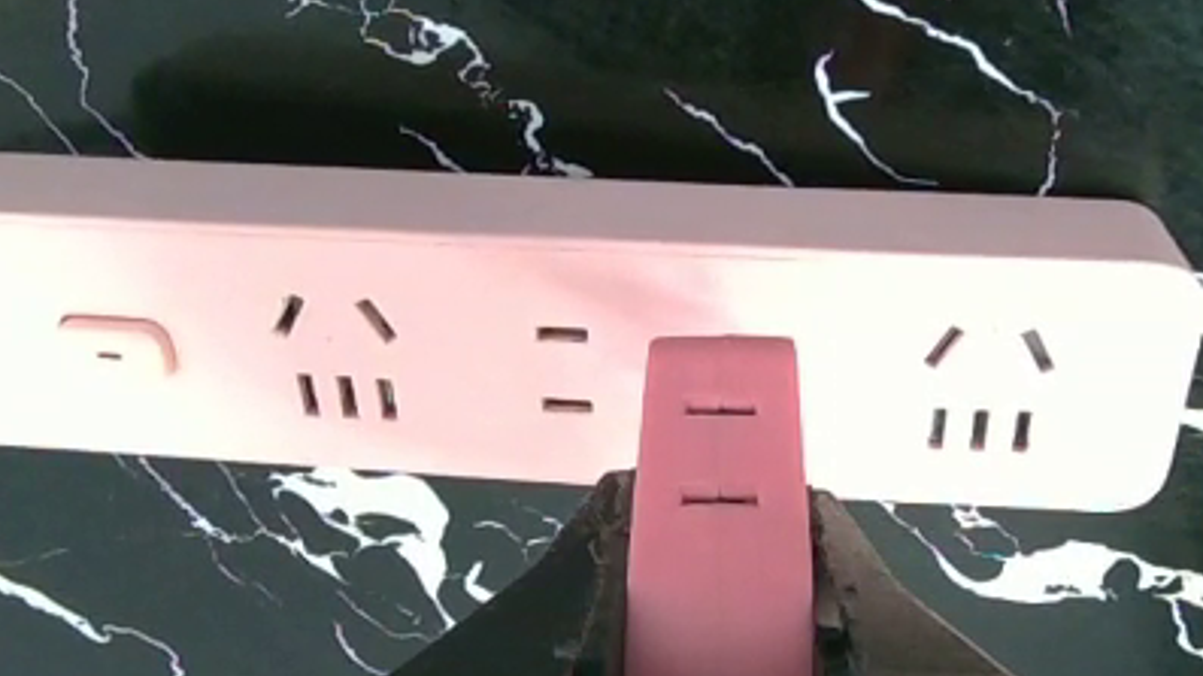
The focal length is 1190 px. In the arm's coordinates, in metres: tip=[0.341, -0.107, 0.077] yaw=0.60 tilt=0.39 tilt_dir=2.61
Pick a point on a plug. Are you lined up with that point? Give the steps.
Plug: pixel (719, 665)
Going straight down, the gripper lands at: (800, 285)
Gap right in the image ≈ 0.009 m (measured in the arm's xy plane; from this camera angle, the point appears left of the landing spot)
Gap up in the image ≈ 0.020 m (measured in the arm's xy plane; from this camera angle, the point appears below the landing spot)
Image right, in the arm's axes = (cos(yaw), sin(yaw)) = (cos(0.60), sin(0.60)) = (0.825, 0.565)
Image up, in the arm's axes = (-sin(yaw), cos(yaw)) = (-0.565, 0.825)
Move = gap right * image right + gap up * image up = 0.009 * (0.825, 0.565) + 0.020 * (-0.565, 0.825) = (-0.004, 0.022) m
Goal = tip + move = (0.341, -0.107) + (-0.004, 0.022) = (0.337, -0.085) m
Distance to move = sqrt((-0.004)^2 + 0.022^2) = 0.022 m
Lined up (within 0.02 m)? 0.022 >= 0.02, so no
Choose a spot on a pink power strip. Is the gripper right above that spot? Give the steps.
Pink power strip: pixel (225, 347)
Going straight down, the gripper lands at: (800, 285)
Gap right in the image ≈ -0.083 m
Gap up in the image ≈ 0.001 m
Image right, in the arm's axes = (cos(yaw), sin(yaw)) = (cos(0.60), sin(0.60)) = (0.825, 0.565)
Image up, in the arm's axes = (-sin(yaw), cos(yaw)) = (-0.565, 0.825)
Move = gap right * image right + gap up * image up = -0.083 * (0.825, 0.565) + 0.001 * (-0.565, 0.825) = (-0.069, -0.046) m
Goal = tip + move = (0.341, -0.107) + (-0.069, -0.046) = (0.272, -0.153) m
Distance to move = sqrt((-0.069)^2 + (-0.046)^2) = 0.083 m
Lined up (within 0.02 m)? 0.083 >= 0.02, so no
